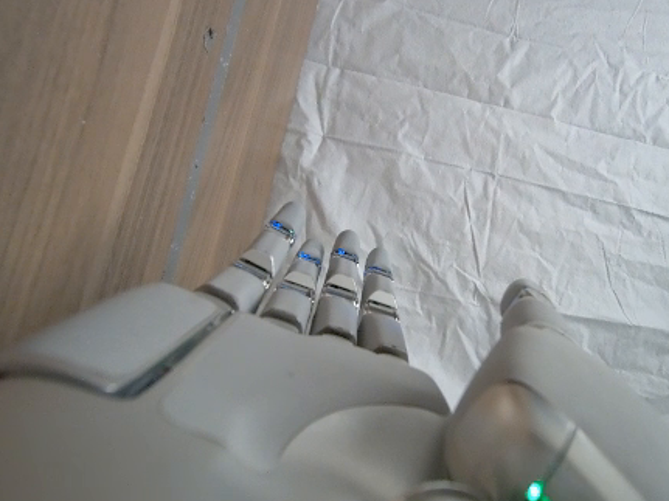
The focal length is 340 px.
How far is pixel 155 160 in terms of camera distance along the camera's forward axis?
0.789 feet

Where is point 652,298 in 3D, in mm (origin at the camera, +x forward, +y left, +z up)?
(543, -579, -81)

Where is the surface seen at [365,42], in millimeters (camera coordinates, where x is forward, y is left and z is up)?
(574, -55, 320)

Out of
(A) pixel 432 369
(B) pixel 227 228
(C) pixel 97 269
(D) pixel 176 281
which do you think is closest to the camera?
(C) pixel 97 269

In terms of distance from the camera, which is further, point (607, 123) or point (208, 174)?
point (607, 123)

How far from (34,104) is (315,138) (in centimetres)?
43.4

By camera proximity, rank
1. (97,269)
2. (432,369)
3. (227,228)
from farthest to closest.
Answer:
(432,369) > (227,228) > (97,269)

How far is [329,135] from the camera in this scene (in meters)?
0.564

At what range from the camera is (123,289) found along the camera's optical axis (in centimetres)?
24.0

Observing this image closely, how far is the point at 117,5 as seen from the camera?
180mm

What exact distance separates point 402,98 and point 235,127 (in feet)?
1.059

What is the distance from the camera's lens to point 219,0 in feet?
0.888

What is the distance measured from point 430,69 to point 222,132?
40.0 cm

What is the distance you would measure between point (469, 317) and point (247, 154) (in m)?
0.402

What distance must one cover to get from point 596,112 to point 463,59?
0.261m

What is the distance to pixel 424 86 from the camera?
0.567m

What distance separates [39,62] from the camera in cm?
15.1

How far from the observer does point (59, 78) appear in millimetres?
161

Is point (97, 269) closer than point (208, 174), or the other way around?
point (97, 269)

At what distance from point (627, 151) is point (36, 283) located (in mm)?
785

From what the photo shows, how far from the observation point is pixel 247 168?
42.4 centimetres

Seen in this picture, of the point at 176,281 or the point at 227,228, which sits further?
the point at 227,228

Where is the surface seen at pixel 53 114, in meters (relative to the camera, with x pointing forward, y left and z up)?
(0.162, 0.113, 0.052)
